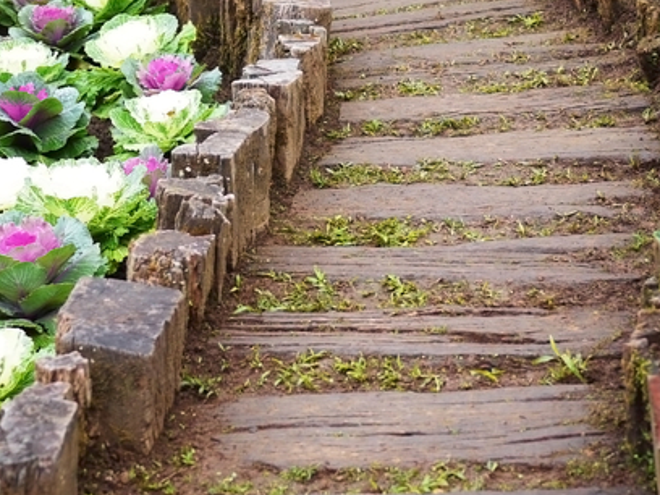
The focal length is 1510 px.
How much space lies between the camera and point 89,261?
3180 millimetres

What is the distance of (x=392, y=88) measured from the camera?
423cm

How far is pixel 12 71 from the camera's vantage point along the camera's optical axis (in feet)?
13.9

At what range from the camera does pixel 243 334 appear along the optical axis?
3.13 m

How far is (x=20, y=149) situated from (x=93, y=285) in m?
1.23

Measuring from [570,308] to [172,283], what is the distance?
32.2 inches

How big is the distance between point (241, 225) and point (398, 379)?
24.9 inches

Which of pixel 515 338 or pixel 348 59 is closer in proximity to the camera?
pixel 515 338

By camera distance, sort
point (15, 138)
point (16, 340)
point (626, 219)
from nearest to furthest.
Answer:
point (16, 340)
point (626, 219)
point (15, 138)

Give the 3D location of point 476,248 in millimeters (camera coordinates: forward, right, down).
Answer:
(3385, 327, 1)

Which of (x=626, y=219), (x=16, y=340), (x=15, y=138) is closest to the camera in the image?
(x=16, y=340)

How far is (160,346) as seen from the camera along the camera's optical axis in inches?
109

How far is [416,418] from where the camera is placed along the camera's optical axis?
9.24ft

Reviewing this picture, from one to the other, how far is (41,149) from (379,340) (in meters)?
1.37

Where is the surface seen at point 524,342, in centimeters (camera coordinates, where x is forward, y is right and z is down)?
(302, 39, 19)

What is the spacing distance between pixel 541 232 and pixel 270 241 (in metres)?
0.62

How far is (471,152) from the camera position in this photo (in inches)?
150

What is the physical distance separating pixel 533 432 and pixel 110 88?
2124 mm

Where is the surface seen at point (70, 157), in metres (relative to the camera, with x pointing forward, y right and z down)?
(4.12, -0.71, -0.25)

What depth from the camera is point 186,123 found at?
390cm

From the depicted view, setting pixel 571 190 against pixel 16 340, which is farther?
pixel 571 190

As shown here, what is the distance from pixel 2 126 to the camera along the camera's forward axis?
13.3 ft

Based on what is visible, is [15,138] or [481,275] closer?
[481,275]
